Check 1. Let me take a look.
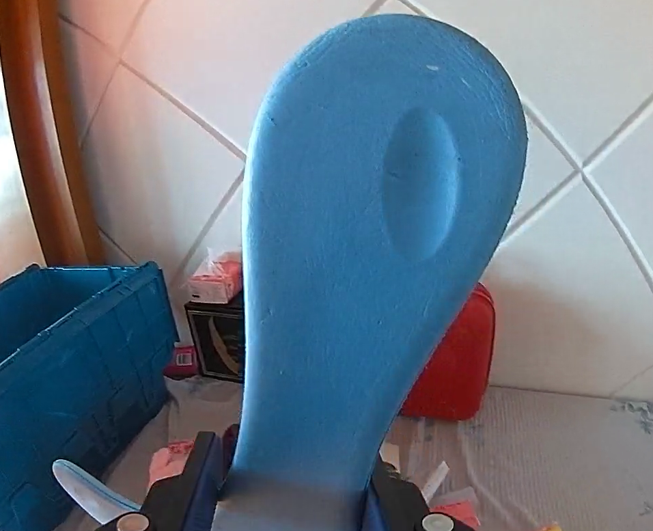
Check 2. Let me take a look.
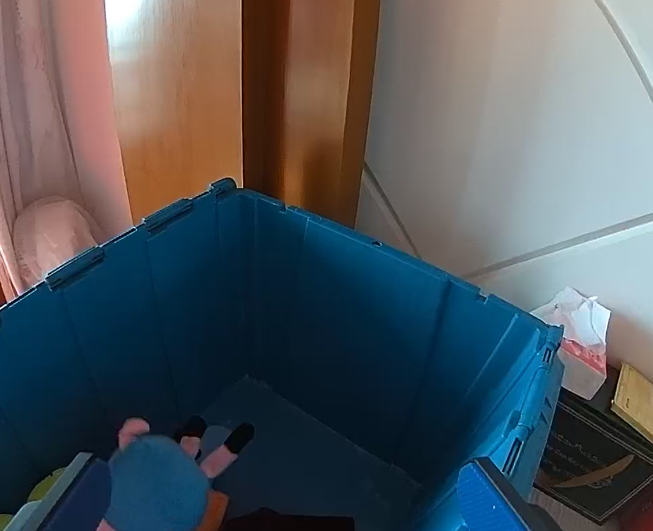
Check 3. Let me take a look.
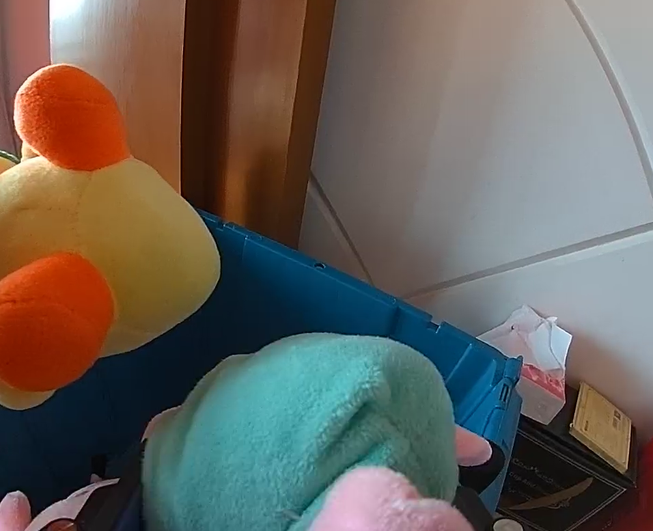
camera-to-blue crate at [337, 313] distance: 39 centimeters
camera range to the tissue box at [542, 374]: 41 centimeters
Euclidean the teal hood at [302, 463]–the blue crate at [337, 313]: 32 centimeters
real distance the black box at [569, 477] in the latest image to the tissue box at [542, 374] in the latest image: 15 centimeters
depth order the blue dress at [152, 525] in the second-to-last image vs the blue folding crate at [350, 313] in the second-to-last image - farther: The blue folding crate
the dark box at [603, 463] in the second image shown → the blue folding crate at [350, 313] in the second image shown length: 39 centimeters
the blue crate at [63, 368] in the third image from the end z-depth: 49 centimeters
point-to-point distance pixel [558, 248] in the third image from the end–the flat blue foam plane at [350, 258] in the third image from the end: 71 centimeters
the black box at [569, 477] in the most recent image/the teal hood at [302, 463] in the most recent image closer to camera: The teal hood
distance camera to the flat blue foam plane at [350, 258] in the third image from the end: 8 centimeters
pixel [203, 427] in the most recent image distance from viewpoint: 9 centimeters
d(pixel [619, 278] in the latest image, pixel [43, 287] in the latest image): 54 centimeters
